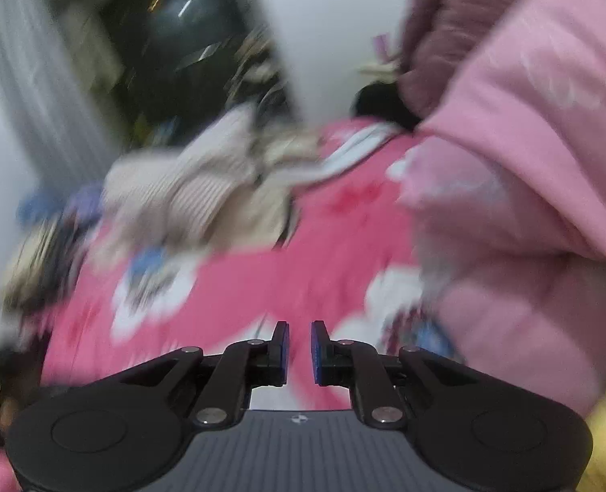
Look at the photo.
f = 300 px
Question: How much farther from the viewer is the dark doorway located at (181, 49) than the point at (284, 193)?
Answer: around 200.5cm

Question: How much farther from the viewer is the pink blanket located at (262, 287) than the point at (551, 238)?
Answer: around 29.0cm

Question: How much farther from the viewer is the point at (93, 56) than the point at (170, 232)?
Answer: around 125.0cm

